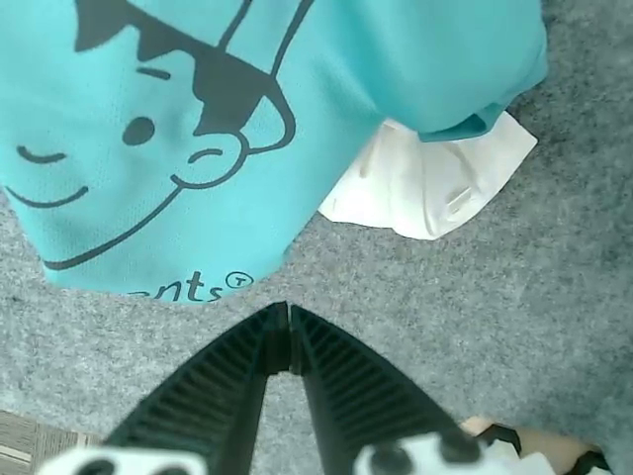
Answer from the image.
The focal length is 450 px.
<question>How far does the crumpled teal shirt at (198, 119) lie from the point of view of this shot? Measure in cm.</question>
<answer>13.3 cm</answer>
<question>How do point (235, 212) and the white shirt at (425, 189) compare, which is closer to the camera?</question>
<answer>point (235, 212)</answer>
<question>Depth of point (152, 180) from the viewer? Measure in cm.</question>
<answer>14.2 cm</answer>
<question>Looking at this photo, what's the depth of point (424, 25)? Measure in cm.</question>
<answer>11.1 cm</answer>
<question>does point (387, 355) sit closer to the lens than point (46, 219) does</question>
<answer>nope</answer>
